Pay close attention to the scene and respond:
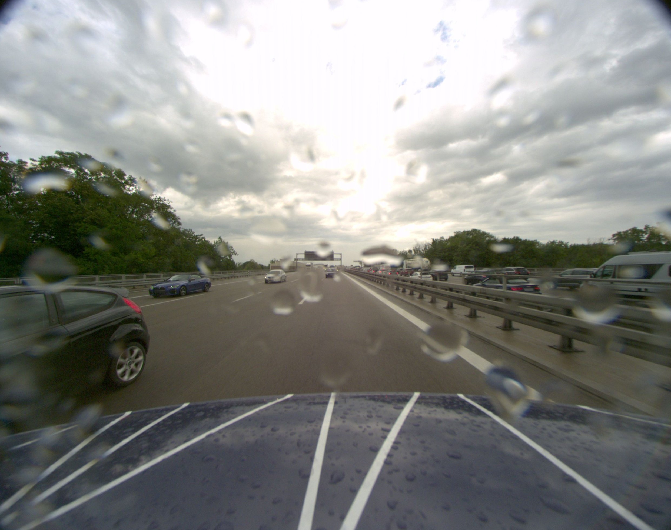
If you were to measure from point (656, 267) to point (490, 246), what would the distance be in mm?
61640

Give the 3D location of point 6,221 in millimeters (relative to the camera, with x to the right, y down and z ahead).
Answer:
(-29809, -3879, 22244)

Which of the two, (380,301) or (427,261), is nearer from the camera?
(380,301)

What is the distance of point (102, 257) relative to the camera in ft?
85.5

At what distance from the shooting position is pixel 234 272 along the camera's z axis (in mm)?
46301

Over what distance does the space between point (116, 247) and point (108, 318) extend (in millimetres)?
33387

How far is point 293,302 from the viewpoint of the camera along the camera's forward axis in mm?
11890

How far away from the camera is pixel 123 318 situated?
11.1 ft

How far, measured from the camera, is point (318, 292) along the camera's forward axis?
16299 millimetres

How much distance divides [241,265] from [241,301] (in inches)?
1823

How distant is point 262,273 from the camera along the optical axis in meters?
60.3

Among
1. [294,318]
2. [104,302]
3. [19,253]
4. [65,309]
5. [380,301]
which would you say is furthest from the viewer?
[19,253]

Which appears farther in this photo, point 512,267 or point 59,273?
point 512,267

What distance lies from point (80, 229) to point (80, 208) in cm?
336

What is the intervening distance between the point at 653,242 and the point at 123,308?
6602 cm

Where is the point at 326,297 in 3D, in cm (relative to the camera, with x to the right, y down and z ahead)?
(-47, 176, 1335)

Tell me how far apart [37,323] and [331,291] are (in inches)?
571

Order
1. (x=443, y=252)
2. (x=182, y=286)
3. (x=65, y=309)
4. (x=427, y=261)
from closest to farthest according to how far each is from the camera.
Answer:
(x=65, y=309)
(x=182, y=286)
(x=427, y=261)
(x=443, y=252)

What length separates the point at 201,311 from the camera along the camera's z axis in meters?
10.2

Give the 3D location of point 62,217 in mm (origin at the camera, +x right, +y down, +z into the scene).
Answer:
(-32129, -5596, 28979)

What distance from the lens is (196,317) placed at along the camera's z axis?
346 inches

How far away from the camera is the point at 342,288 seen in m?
18.4

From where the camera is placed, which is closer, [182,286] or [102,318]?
[102,318]
